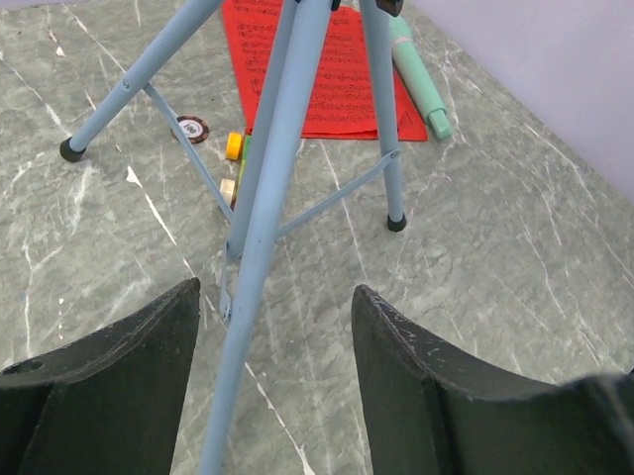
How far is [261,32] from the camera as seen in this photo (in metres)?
0.587

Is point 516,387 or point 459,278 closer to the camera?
point 516,387

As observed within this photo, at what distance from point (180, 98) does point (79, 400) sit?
18.38 inches

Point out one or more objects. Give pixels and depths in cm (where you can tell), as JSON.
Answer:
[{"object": "mint-green microphone", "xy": [419, 84], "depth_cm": 58.9}, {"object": "dark round chip", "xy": [191, 129]}]

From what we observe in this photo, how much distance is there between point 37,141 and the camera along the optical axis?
15.32 inches

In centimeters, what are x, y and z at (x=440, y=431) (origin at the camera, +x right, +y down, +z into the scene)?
(1.8, 2.8, 6.1)

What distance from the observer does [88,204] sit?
37.0 centimetres

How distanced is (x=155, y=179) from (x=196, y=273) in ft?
0.360

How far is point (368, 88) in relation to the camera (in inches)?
23.17

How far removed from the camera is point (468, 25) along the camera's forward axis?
75.6cm

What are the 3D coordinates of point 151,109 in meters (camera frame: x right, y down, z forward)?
(-0.180, -0.139, 0.454)

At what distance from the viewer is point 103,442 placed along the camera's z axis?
0.236 feet

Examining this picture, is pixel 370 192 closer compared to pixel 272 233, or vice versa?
pixel 272 233

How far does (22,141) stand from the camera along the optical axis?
38.4 cm

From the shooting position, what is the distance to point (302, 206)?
17.48 inches

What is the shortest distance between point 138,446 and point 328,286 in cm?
31.6

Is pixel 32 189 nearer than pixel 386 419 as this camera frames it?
No

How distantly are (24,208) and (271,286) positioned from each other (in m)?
0.223
